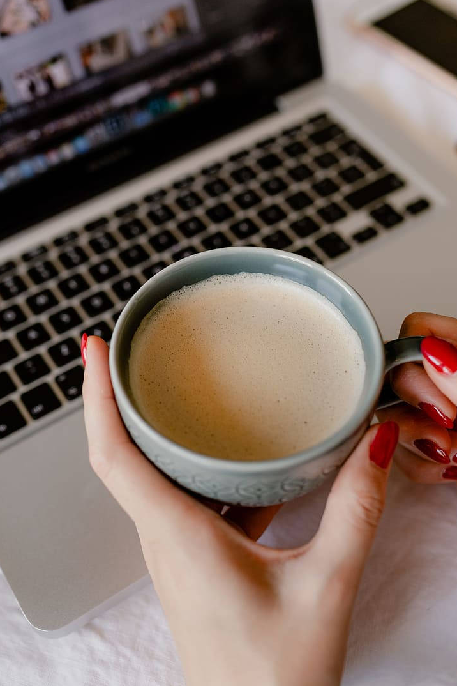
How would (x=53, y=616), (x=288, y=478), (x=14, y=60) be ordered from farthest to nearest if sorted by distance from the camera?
(x=14, y=60) > (x=53, y=616) > (x=288, y=478)

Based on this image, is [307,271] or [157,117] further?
[157,117]

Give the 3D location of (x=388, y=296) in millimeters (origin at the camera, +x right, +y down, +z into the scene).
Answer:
(136, -40, 580)

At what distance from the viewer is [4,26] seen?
569 mm

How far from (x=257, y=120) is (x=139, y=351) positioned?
0.41 metres

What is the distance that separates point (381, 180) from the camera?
0.65 m

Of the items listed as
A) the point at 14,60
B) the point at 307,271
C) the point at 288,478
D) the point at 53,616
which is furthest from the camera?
the point at 14,60

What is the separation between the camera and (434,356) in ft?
1.20

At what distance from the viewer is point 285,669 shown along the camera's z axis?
35cm

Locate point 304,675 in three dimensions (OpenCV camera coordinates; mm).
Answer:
(39, 169, 356)

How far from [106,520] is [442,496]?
0.25 metres

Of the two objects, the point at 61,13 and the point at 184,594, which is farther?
the point at 61,13

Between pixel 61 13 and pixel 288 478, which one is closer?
pixel 288 478

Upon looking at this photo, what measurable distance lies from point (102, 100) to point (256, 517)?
0.42m

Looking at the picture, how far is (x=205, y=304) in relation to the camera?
0.40 metres

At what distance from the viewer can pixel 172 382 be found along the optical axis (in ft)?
1.25

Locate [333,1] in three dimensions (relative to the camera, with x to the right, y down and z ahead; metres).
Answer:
(0.14, -0.45, 0.88)

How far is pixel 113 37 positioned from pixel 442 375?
443mm

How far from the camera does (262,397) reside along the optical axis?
373mm

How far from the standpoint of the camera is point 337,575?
0.36m

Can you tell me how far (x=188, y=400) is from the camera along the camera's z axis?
375 millimetres

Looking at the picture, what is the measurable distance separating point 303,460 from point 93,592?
0.74 feet

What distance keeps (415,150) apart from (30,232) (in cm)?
39
